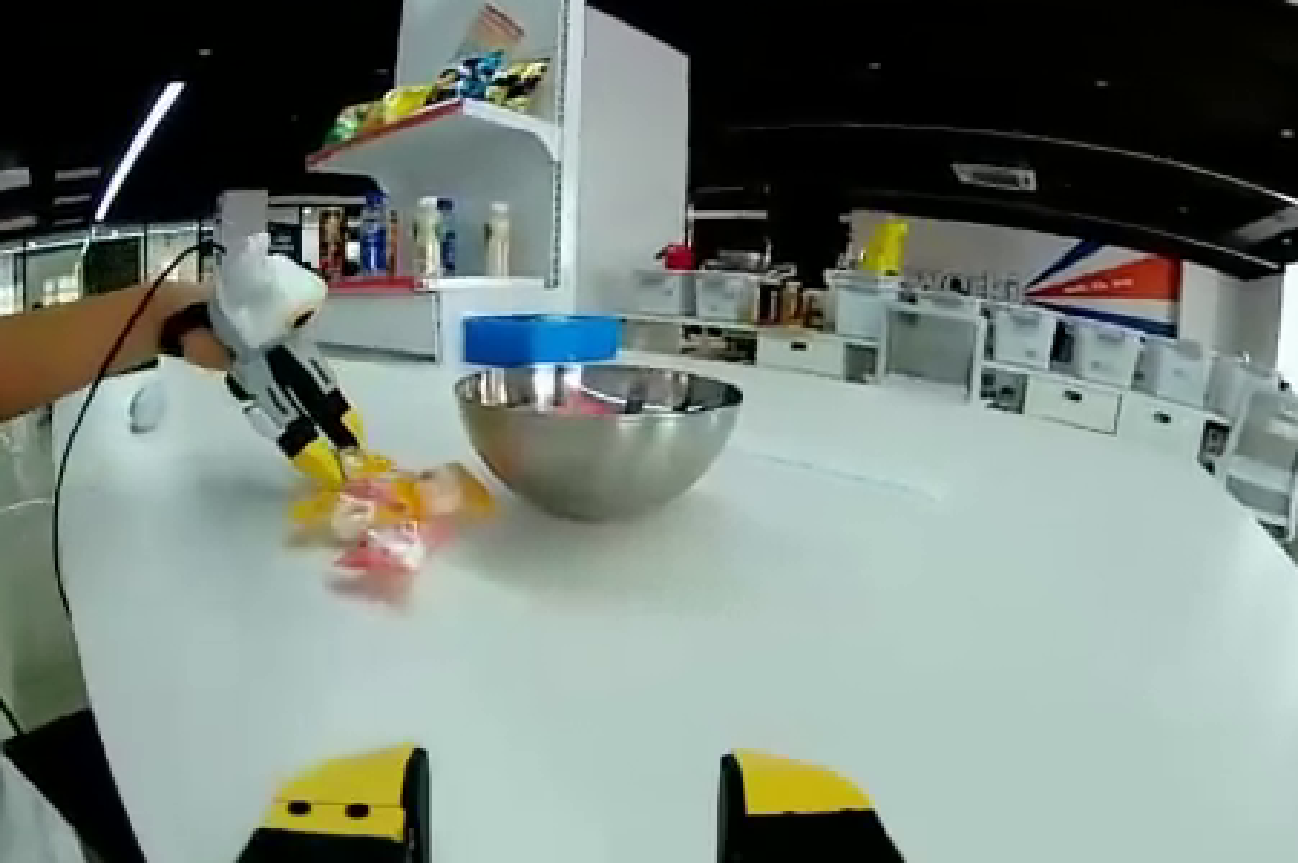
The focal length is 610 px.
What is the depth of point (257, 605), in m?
0.288
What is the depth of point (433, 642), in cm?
27.1
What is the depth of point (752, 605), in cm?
31.1
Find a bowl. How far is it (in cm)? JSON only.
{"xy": [594, 444], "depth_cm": 33.9}
